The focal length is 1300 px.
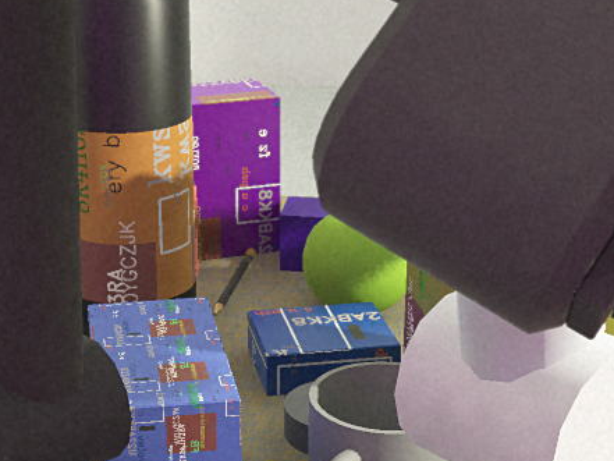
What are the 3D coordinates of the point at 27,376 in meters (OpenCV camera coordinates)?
(-0.110, 0.058, 0.507)

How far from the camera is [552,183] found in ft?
0.726

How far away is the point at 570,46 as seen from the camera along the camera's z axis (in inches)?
9.01

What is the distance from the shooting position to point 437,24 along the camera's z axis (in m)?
0.233

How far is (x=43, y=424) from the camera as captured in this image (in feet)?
1.674

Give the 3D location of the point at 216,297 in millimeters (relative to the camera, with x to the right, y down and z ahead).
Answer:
(-66, 49, 955)

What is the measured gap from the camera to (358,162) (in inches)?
9.14

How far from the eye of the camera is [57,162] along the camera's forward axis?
1.577ft

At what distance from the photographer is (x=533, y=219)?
0.726ft

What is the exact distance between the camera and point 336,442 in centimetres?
60.8

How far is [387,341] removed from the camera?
81.9 cm

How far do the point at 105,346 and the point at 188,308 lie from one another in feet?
0.202

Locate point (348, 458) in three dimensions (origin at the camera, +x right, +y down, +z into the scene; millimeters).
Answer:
(19, 104, 595)
